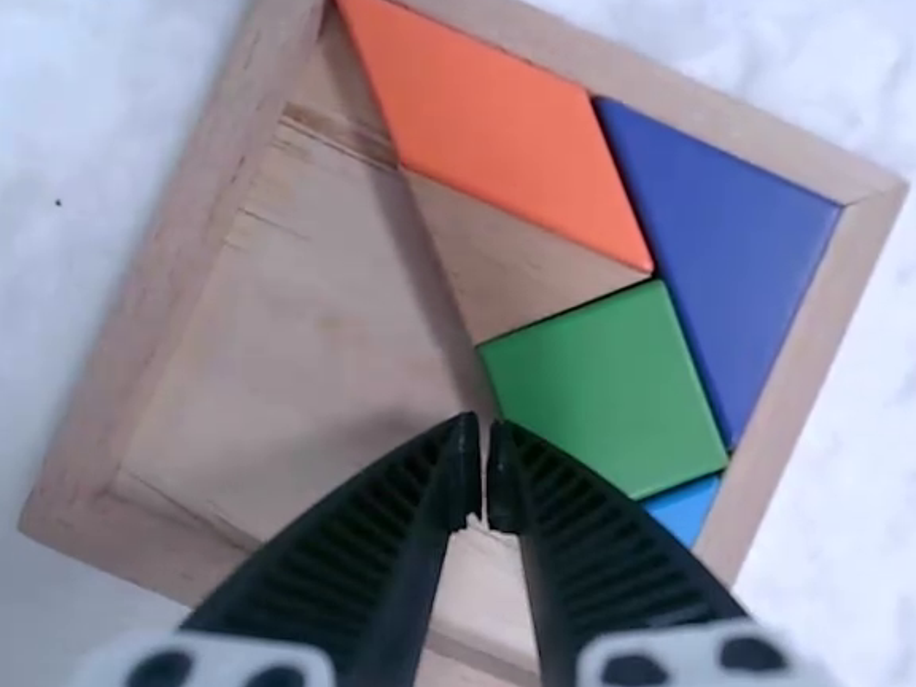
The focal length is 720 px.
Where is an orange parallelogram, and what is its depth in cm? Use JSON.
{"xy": [487, 126], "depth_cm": 12.7}
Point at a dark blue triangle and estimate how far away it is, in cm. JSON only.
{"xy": [729, 253], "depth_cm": 12.8}
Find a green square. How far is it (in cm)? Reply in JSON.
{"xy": [608, 387], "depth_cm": 12.8}
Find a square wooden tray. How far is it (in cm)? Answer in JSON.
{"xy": [180, 271], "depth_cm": 13.0}
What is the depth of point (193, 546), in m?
0.133
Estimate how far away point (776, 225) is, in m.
0.128
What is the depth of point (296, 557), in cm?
9.2
